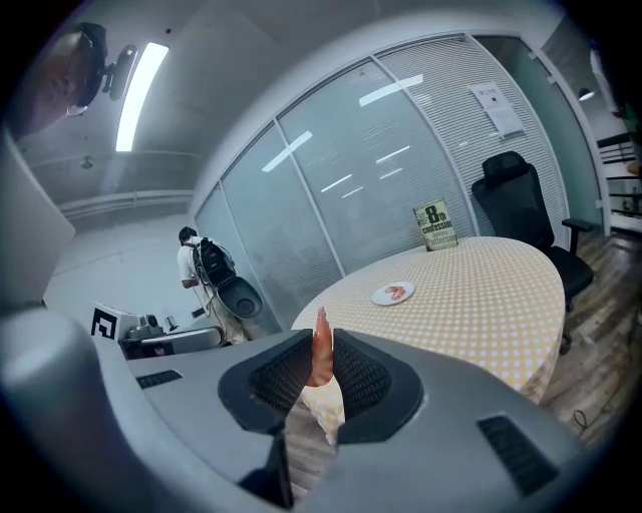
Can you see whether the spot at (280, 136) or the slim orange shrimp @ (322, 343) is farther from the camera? The spot at (280, 136)
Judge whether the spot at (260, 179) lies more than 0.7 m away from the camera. Yes
